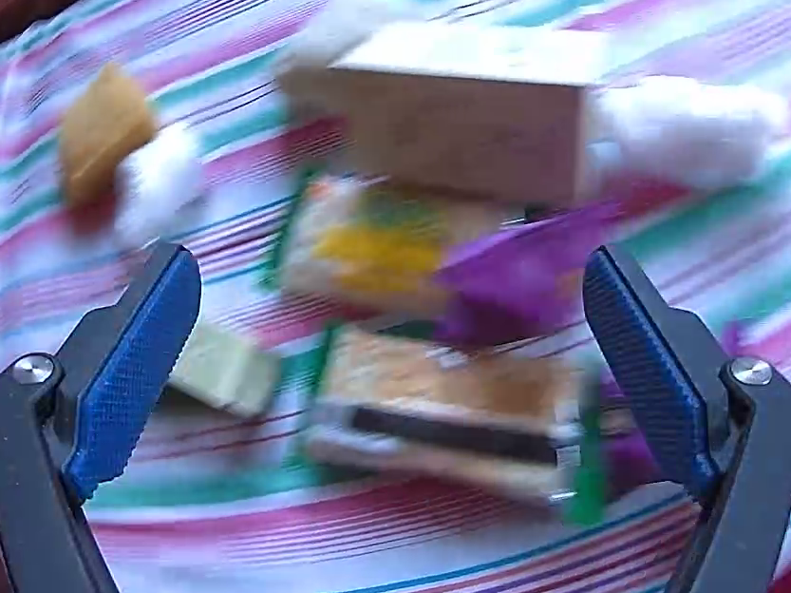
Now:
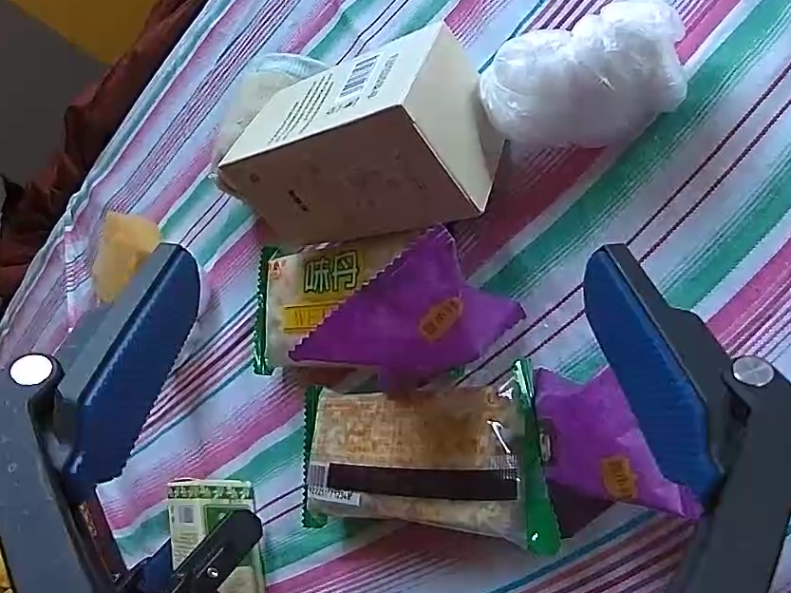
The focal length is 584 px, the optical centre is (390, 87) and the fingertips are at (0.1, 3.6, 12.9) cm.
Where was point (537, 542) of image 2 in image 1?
[574, 510]
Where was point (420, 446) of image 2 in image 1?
[475, 401]
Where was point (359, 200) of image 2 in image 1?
[478, 151]
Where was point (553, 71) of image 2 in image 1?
[688, 116]
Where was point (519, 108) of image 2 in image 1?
[642, 133]
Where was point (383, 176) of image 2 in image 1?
[521, 140]
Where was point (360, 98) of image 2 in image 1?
[527, 64]
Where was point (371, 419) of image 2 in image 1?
[416, 367]
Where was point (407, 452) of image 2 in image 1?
[458, 405]
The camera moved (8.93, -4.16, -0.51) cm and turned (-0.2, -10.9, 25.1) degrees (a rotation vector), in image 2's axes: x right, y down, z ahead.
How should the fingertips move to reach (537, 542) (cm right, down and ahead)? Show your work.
Match in image 1: (574, 510)
Lens distortion: too large to triangulate
Estimated depth ≈ 12.4 cm
Right of the camera ≈ 4.2 cm
Down from the camera ≈ 12.8 cm
From the fingertips = (right, down, depth) - fingertips = (4.2, 12.8, 12.4) - (0.1, 3.6, 12.9) = (4.1, 9.2, -0.5) cm
Between the fingers? no
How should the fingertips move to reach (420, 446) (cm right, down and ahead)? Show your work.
Match in image 1: (475, 401)
Lens distortion: too large to triangulate
Estimated depth ≈ 16.3 cm
Right of the camera ≈ 1.0 cm
Down from the camera ≈ 11.6 cm
From the fingertips = (right, down, depth) - fingertips = (1.0, 11.6, 16.3) - (0.1, 3.6, 12.9) = (0.9, 8.0, 3.4) cm
Between the fingers? no
